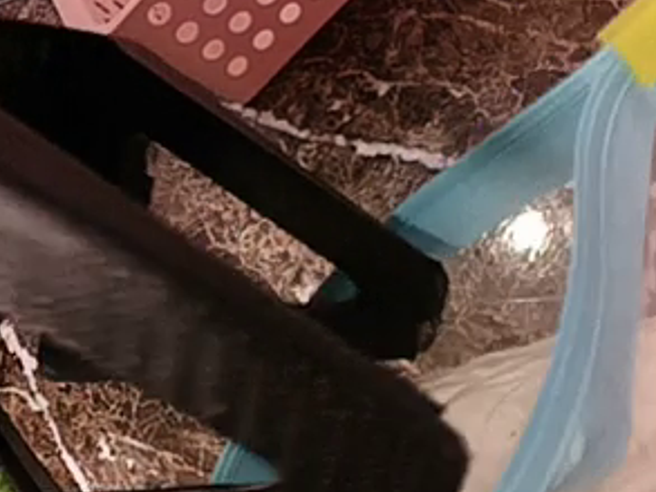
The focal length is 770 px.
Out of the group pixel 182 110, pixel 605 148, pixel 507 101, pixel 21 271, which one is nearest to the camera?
pixel 21 271

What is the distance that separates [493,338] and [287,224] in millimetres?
129

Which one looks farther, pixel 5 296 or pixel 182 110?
pixel 182 110

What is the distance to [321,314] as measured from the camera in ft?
0.416

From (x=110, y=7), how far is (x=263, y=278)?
123 millimetres

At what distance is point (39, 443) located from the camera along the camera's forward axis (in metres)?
0.334

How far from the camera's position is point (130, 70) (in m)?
0.124

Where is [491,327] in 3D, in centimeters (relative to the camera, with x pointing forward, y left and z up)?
(23.5, -5.1, -2.5)

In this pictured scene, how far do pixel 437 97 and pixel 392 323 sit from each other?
0.163 metres

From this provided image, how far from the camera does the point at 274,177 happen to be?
12.2 cm

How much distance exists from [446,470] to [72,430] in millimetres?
301

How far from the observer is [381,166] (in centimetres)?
27.4

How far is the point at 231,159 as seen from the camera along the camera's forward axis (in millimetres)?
123

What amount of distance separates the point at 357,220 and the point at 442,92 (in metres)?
0.161

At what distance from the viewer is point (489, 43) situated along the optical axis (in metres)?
0.264

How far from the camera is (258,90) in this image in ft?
1.031

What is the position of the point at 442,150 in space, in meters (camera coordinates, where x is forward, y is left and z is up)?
(0.262, -0.039, 0.033)

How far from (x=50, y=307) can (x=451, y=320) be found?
0.204 m

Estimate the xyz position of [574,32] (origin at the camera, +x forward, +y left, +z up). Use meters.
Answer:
(0.246, -0.084, 0.073)

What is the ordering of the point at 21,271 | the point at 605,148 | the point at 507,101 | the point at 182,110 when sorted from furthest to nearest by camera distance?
the point at 507,101
the point at 182,110
the point at 605,148
the point at 21,271

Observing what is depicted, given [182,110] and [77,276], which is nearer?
[77,276]

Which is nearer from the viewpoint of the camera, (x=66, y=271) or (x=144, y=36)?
(x=66, y=271)

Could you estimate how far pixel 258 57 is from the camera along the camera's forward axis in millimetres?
299
